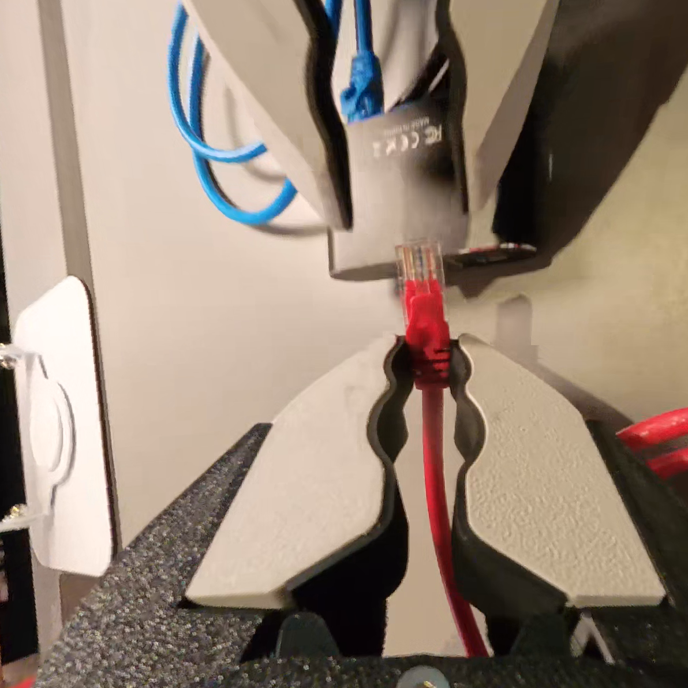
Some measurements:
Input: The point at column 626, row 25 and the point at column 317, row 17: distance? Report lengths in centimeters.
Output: The distance is about 9.5 centimeters.
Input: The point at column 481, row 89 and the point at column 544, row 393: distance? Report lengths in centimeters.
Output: The distance is about 6.8 centimeters.
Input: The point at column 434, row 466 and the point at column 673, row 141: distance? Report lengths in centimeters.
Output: The distance is about 11.4 centimeters.
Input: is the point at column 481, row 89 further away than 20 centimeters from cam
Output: no
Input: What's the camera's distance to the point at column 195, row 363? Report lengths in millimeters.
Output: Roughly 292 millimeters.
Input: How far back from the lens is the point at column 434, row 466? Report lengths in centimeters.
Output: 13.2 centimeters or so.
